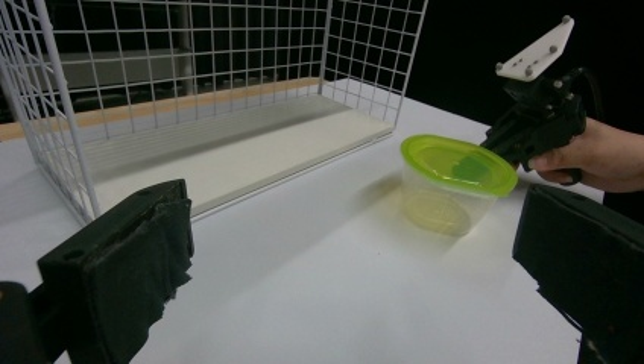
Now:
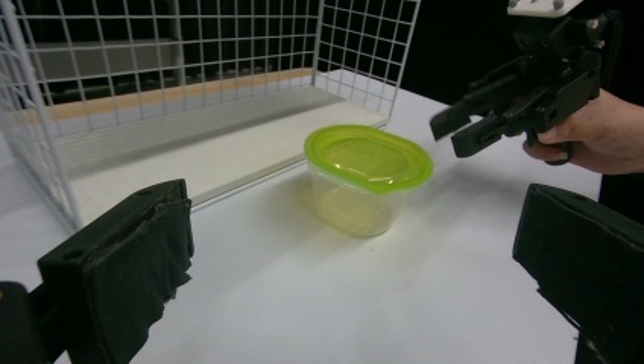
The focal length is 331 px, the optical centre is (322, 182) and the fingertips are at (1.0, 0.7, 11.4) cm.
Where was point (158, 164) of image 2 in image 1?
[171, 170]
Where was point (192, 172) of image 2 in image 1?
[203, 178]
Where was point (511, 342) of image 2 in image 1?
[519, 342]
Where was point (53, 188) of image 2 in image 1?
[76, 193]
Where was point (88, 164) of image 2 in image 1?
[106, 170]
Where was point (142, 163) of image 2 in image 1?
[156, 169]
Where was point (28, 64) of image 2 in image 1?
[62, 76]
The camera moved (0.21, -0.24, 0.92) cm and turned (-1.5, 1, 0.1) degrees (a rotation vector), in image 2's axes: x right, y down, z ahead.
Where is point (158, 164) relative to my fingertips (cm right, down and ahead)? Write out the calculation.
Match in image 1: (171, 170)
Lens distortion: small
Without the rotation = (171, 170) rotated by (1.5, -1, -0.1) degrees = (164, 161)
Parallax in x = 164 - 158 = 6 px, too small to triangulate
Estimated depth ≈ 29.7 cm
Right of the camera = (x - centre x) · depth / focal length = (158 - 322) · 29.7 / 331 = -14.7 cm
Down from the camera = (y - centre y) · depth / focal length = (164 - 182) · 29.7 / 331 = -1.6 cm
From the fingertips = (right, down, depth) - fingertips = (-14.7, -1.6, 29.7) - (1.0, 0.7, 11.4) = (-15.7, -2.3, 18.3) cm
Between the fingers? no
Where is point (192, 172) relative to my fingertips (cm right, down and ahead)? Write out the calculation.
Match in image 1: (203, 178)
Lens distortion: small
Without the rotation = (203, 178) rotated by (1.5, -1, -0.1) degrees = (196, 169)
Parallax in x = 196 - 192 = 4 px, too small to triangulate
Estimated depth ≈ 29.5 cm
Right of the camera = (x - centre x) · depth / focal length = (192 - 322) · 29.5 / 331 = -11.6 cm
Down from the camera = (y - centre y) · depth / focal length = (172 - 182) · 29.5 / 331 = -0.9 cm
From the fingertips = (right, down, depth) - fingertips = (-11.6, -0.9, 29.5) - (1.0, 0.7, 11.4) = (-12.6, -1.6, 18.1) cm
Between the fingers? no
